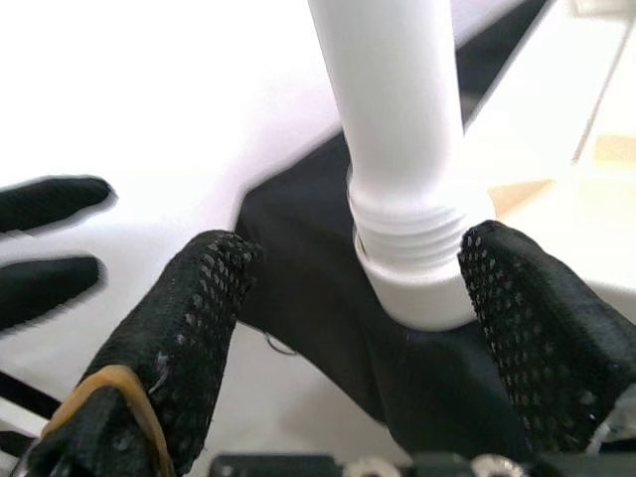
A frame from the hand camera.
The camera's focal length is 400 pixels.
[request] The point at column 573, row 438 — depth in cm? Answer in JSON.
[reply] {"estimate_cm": 6.1}
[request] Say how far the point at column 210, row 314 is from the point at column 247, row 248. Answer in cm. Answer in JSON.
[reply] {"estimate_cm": 2.7}
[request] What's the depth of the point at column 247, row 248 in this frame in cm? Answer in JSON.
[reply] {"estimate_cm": 9.7}
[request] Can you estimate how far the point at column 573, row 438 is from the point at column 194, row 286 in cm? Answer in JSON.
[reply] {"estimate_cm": 6.6}
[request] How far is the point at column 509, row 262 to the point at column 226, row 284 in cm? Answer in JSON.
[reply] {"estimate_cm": 5.7}
